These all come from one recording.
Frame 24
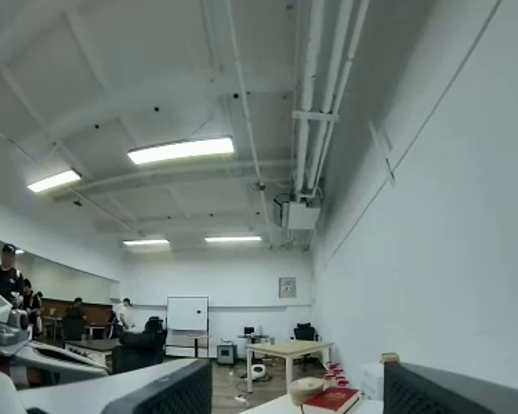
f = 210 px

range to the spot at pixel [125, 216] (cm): 516
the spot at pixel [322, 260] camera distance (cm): 400
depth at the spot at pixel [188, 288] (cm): 567
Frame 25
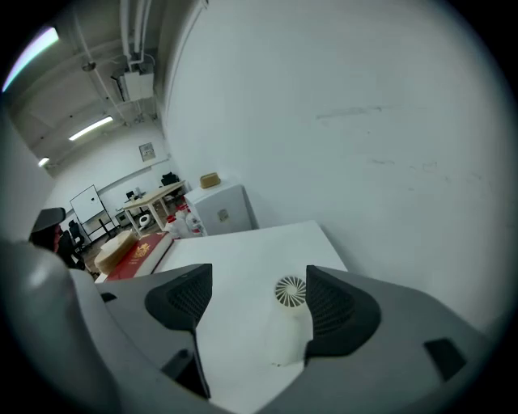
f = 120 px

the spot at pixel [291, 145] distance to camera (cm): 37
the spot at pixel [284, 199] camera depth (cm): 51
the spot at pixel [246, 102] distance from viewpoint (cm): 41
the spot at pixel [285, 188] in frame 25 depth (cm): 48
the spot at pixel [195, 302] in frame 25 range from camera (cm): 6
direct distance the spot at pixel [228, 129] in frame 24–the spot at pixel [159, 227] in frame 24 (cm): 345
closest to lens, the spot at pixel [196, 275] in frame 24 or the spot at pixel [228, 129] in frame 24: spot at pixel [228, 129] in frame 24
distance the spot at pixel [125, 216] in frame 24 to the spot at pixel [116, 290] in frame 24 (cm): 268
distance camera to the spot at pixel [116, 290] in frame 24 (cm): 588
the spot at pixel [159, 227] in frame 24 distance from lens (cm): 534
